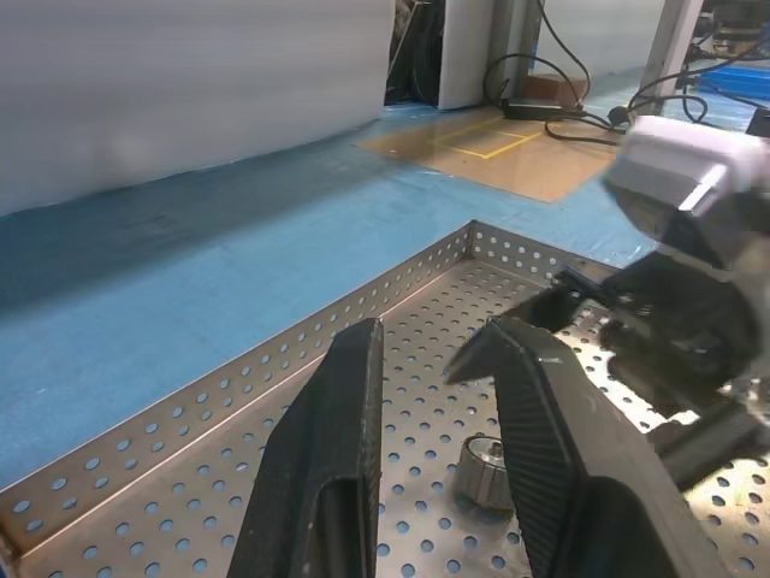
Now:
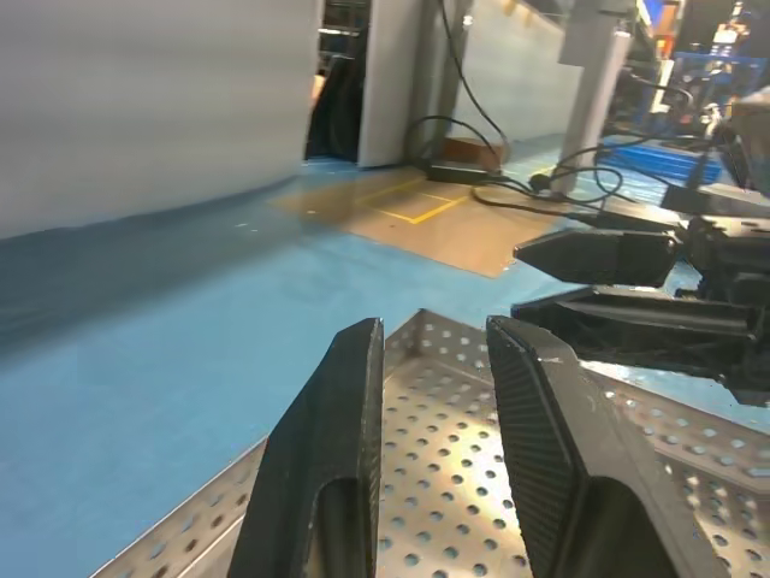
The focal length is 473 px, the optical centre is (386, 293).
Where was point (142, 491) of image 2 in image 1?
[271, 333]
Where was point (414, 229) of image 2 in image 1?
[485, 164]
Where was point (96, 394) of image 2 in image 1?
[236, 279]
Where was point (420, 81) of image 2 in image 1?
[499, 20]
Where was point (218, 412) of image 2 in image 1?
[318, 292]
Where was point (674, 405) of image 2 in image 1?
hidden
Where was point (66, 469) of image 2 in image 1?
[224, 319]
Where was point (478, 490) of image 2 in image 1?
hidden
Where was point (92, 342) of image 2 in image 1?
[229, 248]
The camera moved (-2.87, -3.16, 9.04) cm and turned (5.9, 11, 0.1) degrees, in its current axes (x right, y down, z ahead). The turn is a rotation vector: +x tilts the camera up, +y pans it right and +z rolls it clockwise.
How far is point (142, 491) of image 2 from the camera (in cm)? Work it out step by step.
Match in image 1: (271, 333)
Lens distortion: small
With the camera's turn undone = (271, 333) rotated by (-5.9, -11, -0.1) degrees = (166, 388)
Parallax in y = 388 - 491 = -103 px
Pixels from centre = 388 - 293 = 95 px
Depth = (focal length * move down - pixels from centre * move ahead) / parallax = (473 * (-3.16) - 95 * 9.04) / (-103) = (-1494.68 - 858.8) / (-103) = -2353.48 / (-103) = 22.8 cm
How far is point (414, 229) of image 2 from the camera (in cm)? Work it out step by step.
Match in image 1: (485, 164)
Lens distortion: small
With the camera's turn undone = (485, 164) rotated by (-5.9, -11, -0.1) degrees = (391, 217)
Parallax in x = 391 - 414 = -23 px
Pixels from centre = 391 - 386 = 5 px
Depth = (focal length * move right - pixels from centre * move ahead) / parallax = (473 * (-2.87) - 5 * 9.04) / (-23) = (-1357.51 - 45.2) / (-23) = -1402.71 / (-23) = 61.0 cm
